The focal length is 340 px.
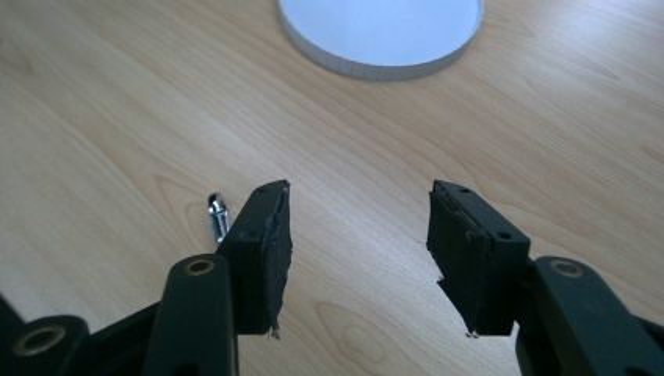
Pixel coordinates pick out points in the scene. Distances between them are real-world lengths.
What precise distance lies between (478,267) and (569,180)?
202 mm

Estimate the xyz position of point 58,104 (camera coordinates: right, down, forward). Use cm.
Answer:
(-19.2, -5.9, 23.8)

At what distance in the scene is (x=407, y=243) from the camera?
206mm

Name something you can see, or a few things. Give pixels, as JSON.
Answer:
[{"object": "key ring", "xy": [216, 213]}]

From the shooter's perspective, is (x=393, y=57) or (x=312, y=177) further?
(x=393, y=57)

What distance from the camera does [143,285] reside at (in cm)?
18.9

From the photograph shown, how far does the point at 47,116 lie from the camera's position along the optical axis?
0.764ft

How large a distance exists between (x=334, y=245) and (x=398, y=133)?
9.1 centimetres

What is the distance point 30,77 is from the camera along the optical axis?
246mm

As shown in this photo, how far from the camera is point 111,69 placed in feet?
0.83

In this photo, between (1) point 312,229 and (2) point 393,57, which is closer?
(1) point 312,229

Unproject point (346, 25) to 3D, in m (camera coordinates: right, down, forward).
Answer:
(0.012, -0.124, 0.260)

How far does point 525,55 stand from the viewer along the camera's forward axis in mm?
273

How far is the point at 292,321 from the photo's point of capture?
185 millimetres

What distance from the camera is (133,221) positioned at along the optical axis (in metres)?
0.20

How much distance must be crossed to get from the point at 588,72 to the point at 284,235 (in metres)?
0.30

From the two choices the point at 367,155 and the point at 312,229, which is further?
the point at 367,155

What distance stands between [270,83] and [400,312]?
0.589ft
